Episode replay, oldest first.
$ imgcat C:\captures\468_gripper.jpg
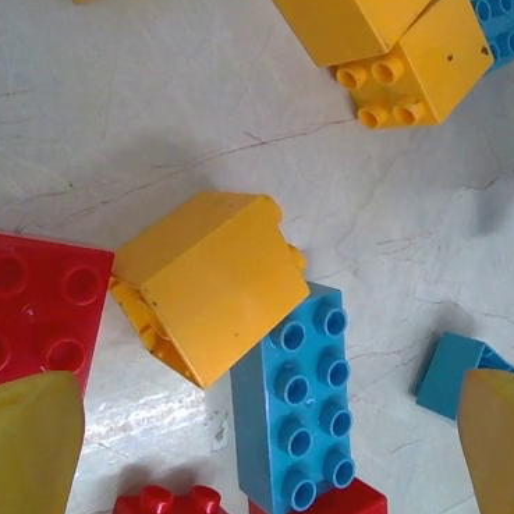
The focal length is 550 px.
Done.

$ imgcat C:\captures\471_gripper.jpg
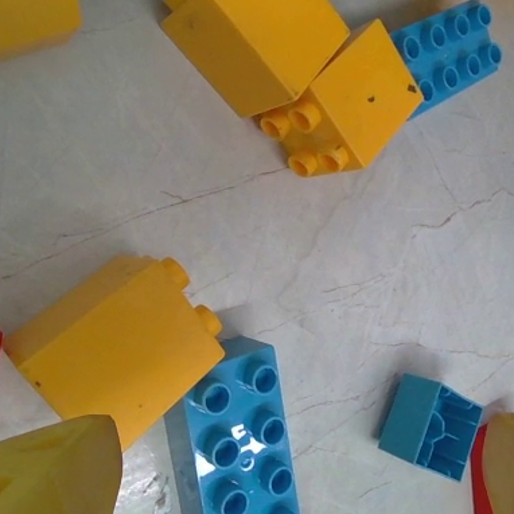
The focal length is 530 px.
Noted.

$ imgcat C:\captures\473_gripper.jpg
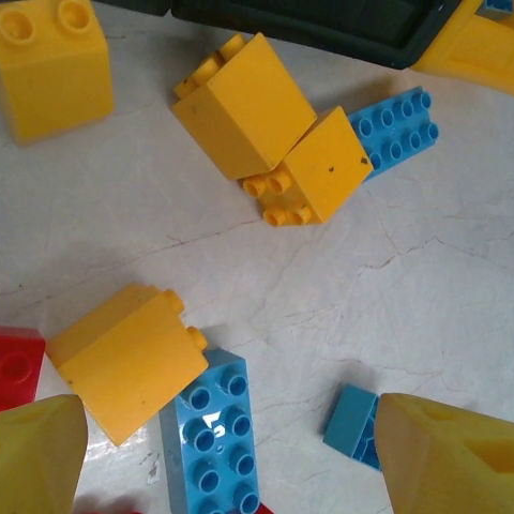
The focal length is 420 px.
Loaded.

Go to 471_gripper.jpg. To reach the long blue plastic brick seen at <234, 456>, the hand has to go left.
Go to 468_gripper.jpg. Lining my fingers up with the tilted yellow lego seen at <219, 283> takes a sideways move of 1.2 centimetres to the left.
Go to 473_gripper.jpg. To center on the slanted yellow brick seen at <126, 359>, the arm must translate left.
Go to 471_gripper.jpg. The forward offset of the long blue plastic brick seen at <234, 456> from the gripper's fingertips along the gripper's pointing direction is 4.0 centimetres.
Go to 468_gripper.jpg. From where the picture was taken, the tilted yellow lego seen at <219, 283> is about 13.1 centimetres away.
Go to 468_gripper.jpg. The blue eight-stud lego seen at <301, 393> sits 15.9 centimetres from the camera.
